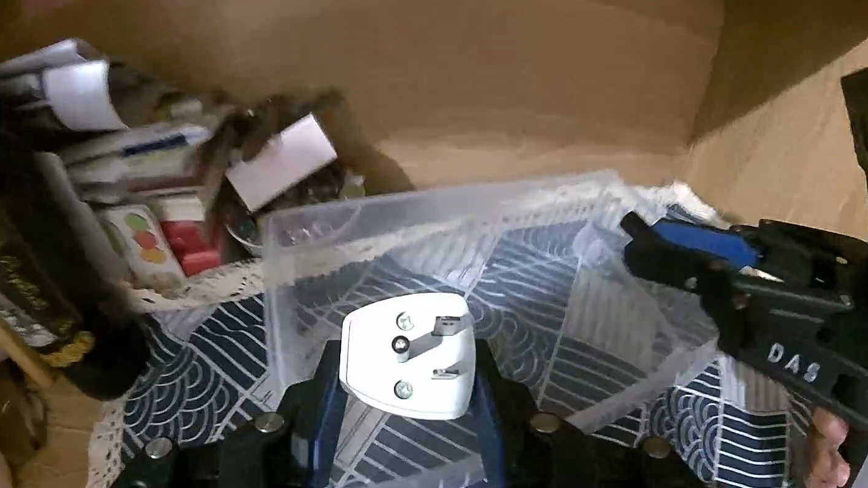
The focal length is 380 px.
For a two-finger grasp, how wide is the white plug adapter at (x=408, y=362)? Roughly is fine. 0.04 m
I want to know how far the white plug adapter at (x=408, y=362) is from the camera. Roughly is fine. 0.10 m
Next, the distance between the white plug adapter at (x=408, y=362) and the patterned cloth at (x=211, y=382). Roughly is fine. 0.15 m
